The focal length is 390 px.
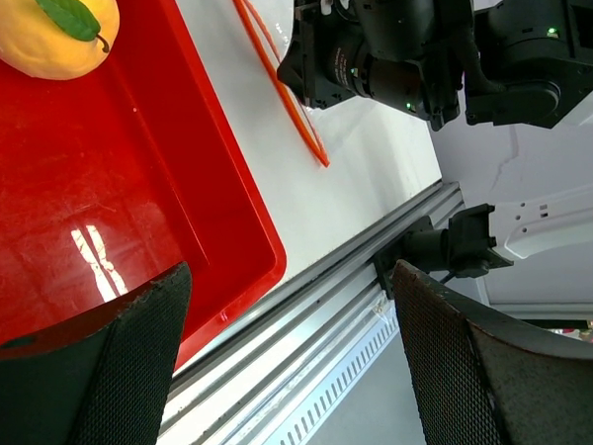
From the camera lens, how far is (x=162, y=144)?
307 mm

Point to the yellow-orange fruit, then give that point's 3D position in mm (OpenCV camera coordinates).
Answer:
(44, 26), at (-134, -105, 203)

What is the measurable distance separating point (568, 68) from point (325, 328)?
0.328 m

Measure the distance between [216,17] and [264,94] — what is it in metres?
0.089

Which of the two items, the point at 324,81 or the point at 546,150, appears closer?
the point at 324,81

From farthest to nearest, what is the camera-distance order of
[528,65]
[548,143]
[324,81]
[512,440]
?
[548,143] → [324,81] → [528,65] → [512,440]

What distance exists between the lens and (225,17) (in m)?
0.400

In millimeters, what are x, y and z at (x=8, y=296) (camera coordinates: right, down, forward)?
(-172, 44, 228)

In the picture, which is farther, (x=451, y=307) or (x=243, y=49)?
(x=243, y=49)

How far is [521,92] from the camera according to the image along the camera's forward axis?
0.245 m

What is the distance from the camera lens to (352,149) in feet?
1.786

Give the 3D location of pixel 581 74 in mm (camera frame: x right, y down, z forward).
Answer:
(175, -91, 235)

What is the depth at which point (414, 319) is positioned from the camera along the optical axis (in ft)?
0.392

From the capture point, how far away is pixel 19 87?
0.248 metres

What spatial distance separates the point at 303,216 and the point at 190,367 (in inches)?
8.10

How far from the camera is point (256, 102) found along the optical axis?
415 millimetres

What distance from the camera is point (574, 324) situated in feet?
2.576

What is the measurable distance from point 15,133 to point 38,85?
0.124 ft
